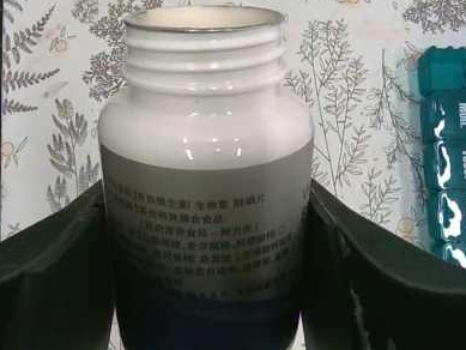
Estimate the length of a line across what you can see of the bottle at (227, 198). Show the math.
Actual size ~ 4.5 cm
Edges: (106, 198), (307, 198)
Size in the image = 307 - 106 = 201 px
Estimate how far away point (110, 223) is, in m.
0.11
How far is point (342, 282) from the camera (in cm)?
9.1
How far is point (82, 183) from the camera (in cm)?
28.6
